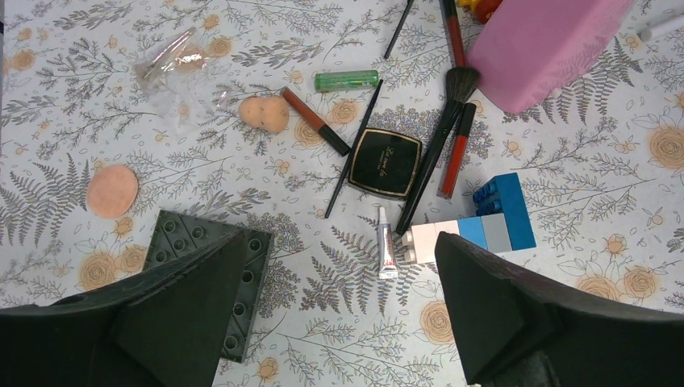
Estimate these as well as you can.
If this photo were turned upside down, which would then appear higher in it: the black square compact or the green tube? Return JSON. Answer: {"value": "the black square compact"}
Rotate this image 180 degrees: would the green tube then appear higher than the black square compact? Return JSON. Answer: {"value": "no"}
